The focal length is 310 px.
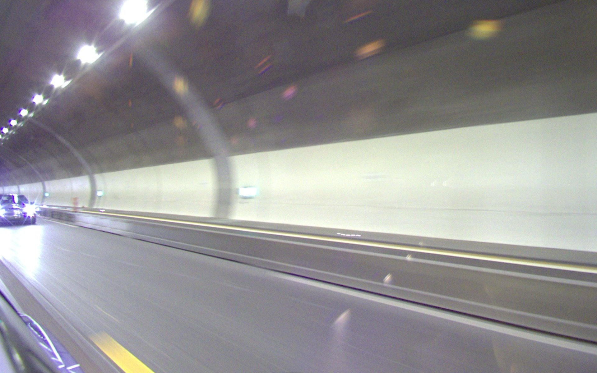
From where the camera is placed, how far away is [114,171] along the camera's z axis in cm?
2468

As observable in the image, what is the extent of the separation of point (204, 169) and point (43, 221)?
8184 mm

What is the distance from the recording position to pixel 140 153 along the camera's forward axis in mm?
20626

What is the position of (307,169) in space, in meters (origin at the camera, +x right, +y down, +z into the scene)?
(0.52, -0.61, 12.03)

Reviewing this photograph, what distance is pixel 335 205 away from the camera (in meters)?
11.1

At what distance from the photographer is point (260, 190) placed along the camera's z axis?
45.4 feet

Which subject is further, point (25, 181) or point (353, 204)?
point (25, 181)

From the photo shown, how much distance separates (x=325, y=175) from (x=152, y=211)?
1369 cm

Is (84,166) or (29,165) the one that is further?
(29,165)

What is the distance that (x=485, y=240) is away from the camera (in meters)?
7.81

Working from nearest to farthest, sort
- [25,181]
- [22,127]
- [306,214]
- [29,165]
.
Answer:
[306,214] < [22,127] < [29,165] < [25,181]

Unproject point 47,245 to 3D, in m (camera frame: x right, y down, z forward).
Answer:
(-6.81, 1.62, 8.57)

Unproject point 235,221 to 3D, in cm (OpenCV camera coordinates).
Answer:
(-244, 149, 1309)

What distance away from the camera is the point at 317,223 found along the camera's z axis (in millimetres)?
11467

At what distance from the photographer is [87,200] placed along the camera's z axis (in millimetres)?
29496

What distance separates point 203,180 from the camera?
55.1 feet

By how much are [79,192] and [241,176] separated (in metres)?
25.8

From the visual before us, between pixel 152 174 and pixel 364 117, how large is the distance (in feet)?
52.2

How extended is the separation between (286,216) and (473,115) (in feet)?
24.0

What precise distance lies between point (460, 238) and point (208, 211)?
39.1ft

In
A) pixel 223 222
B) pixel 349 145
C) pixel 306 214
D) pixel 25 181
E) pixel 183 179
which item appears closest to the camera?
pixel 349 145

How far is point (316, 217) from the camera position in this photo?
1160 cm

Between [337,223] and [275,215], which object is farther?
[275,215]
